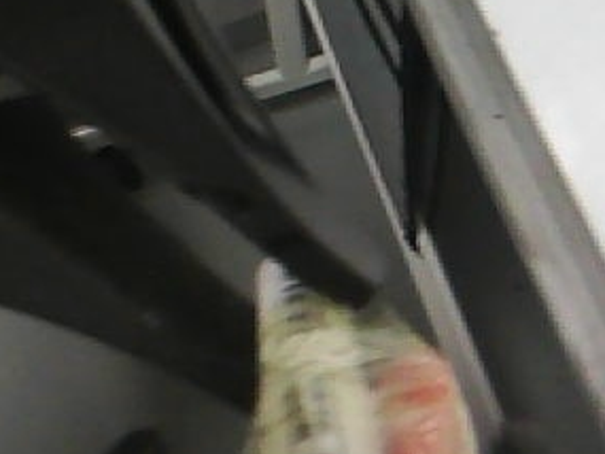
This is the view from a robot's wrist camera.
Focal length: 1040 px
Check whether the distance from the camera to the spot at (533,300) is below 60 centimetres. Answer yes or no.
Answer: yes
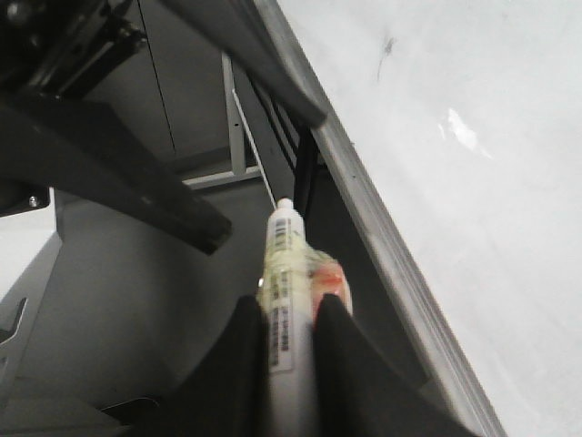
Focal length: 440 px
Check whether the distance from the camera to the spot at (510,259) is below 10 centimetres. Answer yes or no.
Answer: no
